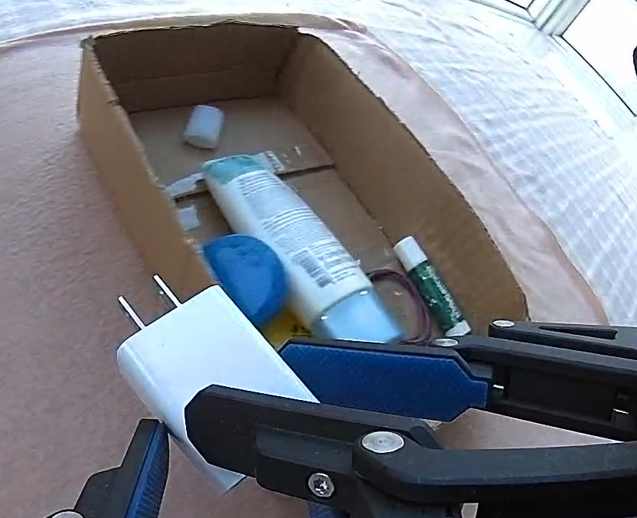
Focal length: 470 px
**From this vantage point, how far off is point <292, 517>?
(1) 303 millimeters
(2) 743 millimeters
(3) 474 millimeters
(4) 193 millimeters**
4

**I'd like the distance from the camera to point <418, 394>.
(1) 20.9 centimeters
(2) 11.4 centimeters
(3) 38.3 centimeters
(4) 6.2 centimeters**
2

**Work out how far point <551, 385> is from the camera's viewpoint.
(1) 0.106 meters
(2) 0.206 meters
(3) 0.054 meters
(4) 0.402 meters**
1

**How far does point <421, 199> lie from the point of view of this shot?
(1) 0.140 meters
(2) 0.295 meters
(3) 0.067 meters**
2

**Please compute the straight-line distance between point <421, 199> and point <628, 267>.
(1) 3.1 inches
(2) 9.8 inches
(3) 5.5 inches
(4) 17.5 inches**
4

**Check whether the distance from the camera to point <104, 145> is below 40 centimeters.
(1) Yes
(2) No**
1

